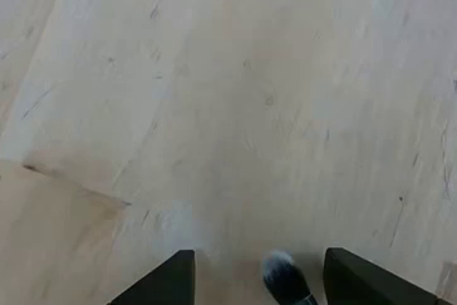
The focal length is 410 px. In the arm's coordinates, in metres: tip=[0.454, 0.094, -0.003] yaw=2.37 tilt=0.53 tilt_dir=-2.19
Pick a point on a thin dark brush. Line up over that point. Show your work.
Thin dark brush: pixel (284, 279)
Where the gripper would land: (270, 270)
Error right in the image ≈ 0.004 m
Error up in the image ≈ -0.003 m
Image right, in the arm's axes = (cos(yaw), sin(yaw)) = (cos(2.37), sin(2.37)) = (-0.717, 0.697)
Image up, in the arm's axes = (-sin(yaw), cos(yaw)) = (-0.697, -0.717)
Move = error right · image right + error up · image up = 0.004 · (-0.717, 0.697) + (-0.003) · (-0.697, -0.717) = (-0.001, 0.005) m
New position = tip + move = (0.454, 0.094) + (-0.001, 0.005) = (0.453, 0.099) m
Length of the move = √((-0.001)² + 0.005²) = 0.005 m
Lined up already (within 0.02 m)? 0.005 < 0.02, so yes
